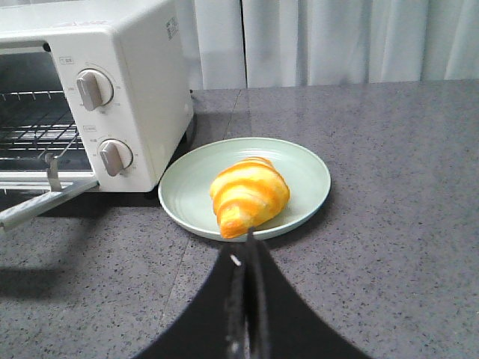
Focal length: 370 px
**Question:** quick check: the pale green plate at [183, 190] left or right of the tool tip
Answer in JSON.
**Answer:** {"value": "left"}

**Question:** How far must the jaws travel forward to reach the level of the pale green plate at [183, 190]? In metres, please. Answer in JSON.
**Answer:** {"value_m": 0.311}

